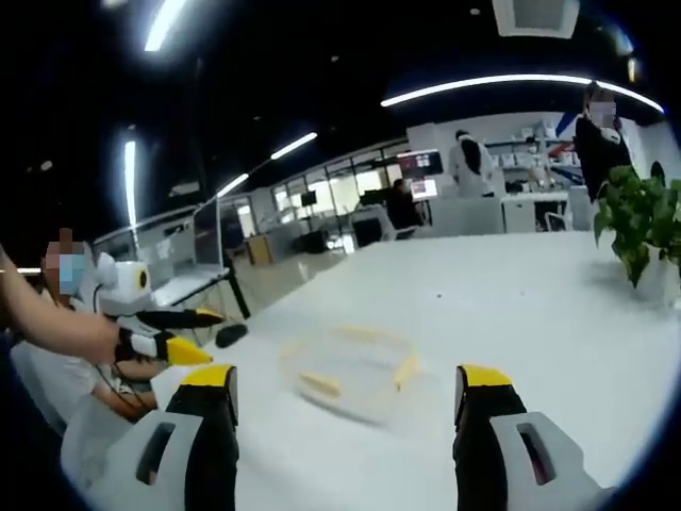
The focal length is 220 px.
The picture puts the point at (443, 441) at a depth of eighteen centimetres.
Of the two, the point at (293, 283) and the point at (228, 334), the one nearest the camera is the point at (228, 334).
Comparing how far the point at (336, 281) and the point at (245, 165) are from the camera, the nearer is the point at (336, 281).
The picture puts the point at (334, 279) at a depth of eighty-three centimetres.
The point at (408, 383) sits twenty-nine centimetres from the camera.
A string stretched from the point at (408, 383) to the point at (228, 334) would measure forty-five centimetres.
